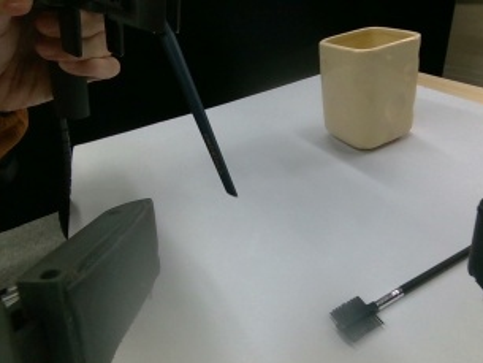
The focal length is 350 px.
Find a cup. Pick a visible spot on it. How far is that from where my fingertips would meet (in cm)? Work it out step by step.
Where the fingertips would meet: at (309, 209), depth ≈ 11.2 cm
Cup: at (368, 56), depth ≈ 31.6 cm
Ahead = object depth − fingertip depth = 31.6 − 11.2 = 20.4 cm
Right of the fingertips ≈ 7.0 cm
Down from the fingertips ≈ -12.9 cm
Total distance = √(ahead² + right² + down²) = √(20.4² + 7.0² + (-12.9)²) = 25.1 cm
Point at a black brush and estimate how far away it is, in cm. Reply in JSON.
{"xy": [353, 316], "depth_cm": 21.2}
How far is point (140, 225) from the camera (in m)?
0.079
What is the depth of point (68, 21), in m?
0.202
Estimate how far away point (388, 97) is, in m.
0.346
